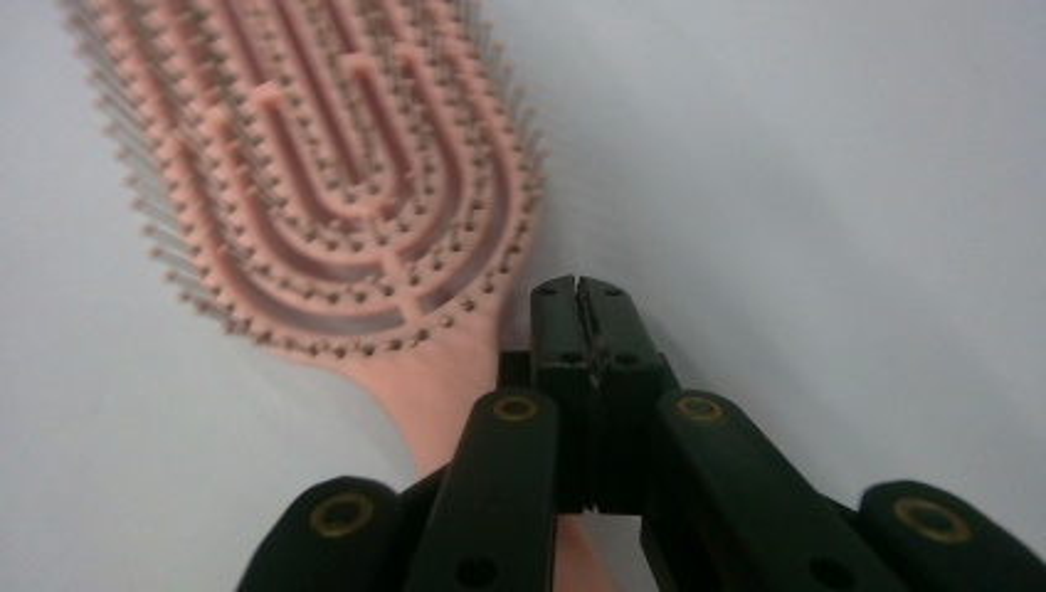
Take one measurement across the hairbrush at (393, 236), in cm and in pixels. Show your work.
Real span ≈ 7.0 cm
Edge pixels: (151, 236), (531, 236)
Span in the image = 531 - 151 = 380 px
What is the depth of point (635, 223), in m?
0.12
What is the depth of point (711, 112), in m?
0.13
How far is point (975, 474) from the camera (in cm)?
12.3
